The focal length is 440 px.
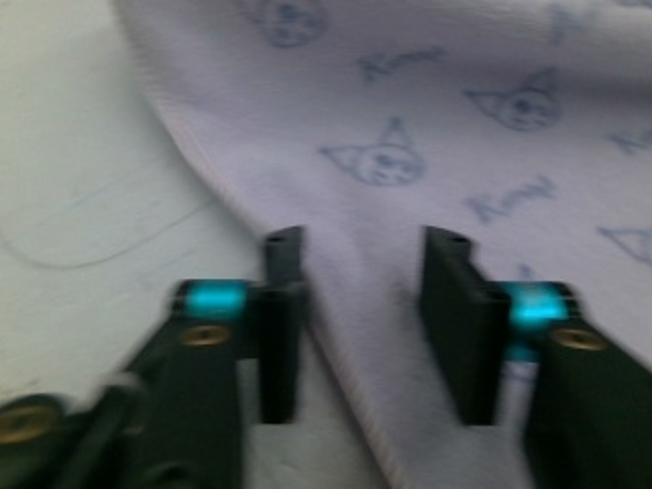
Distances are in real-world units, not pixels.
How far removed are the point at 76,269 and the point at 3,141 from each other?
6.0 centimetres

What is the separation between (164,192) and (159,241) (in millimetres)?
17

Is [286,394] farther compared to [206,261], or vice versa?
[206,261]

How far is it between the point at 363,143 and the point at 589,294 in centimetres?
6.9

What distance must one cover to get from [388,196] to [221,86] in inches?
2.37

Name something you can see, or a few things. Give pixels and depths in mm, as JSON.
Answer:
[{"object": "cloth", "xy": [500, 131], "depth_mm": 133}]

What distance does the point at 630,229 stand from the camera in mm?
109

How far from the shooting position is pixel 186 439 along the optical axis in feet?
0.16

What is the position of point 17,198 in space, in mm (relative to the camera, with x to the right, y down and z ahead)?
(-91, -14, 128)

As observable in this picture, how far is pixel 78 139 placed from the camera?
0.462ft

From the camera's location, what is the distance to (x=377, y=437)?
83 millimetres

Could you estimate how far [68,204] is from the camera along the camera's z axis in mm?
127

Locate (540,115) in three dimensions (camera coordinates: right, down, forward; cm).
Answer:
(6.5, -3.9, 13.5)

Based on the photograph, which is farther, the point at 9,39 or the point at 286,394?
the point at 9,39

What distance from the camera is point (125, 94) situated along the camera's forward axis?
152 millimetres

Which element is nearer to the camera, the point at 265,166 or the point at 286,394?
the point at 286,394

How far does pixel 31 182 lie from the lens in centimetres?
13.2

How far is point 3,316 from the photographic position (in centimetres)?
10.9
